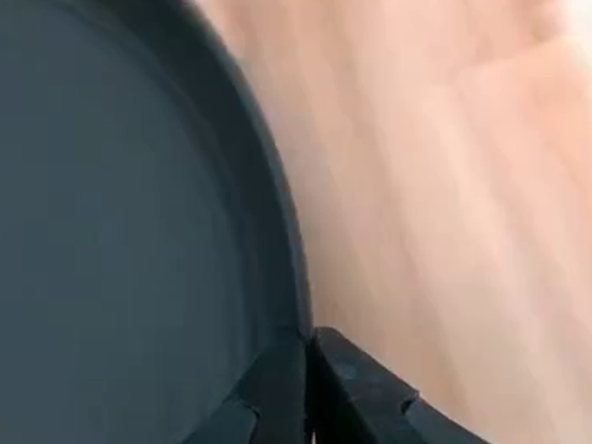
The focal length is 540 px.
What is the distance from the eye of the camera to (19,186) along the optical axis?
14.2cm

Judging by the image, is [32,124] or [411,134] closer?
[32,124]

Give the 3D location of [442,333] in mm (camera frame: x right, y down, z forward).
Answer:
(46, 35, 170)

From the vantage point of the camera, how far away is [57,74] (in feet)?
0.474

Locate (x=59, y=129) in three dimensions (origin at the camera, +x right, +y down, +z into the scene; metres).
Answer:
(-0.064, -0.025, 0.143)

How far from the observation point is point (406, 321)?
0.564 feet

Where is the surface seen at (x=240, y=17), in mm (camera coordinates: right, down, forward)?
(-21, -75, 201)

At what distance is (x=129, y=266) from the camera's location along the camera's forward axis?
0.447 feet

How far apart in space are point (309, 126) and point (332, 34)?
0.035m

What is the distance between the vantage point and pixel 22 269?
0.455ft

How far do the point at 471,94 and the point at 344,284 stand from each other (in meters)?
0.076

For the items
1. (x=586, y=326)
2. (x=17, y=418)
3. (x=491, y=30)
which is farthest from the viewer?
(x=491, y=30)

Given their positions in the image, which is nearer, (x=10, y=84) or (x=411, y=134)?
(x=10, y=84)

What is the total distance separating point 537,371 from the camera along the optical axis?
0.543 feet

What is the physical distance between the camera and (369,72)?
0.191 metres

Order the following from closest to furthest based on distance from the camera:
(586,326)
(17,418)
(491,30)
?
(17,418), (586,326), (491,30)

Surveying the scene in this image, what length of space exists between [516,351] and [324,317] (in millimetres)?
59

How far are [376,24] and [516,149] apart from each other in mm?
64

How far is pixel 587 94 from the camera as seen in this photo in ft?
0.595

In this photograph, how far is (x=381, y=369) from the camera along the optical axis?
85 mm

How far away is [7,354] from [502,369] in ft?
0.469

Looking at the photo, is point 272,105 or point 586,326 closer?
point 586,326

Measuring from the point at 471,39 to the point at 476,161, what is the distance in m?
0.042
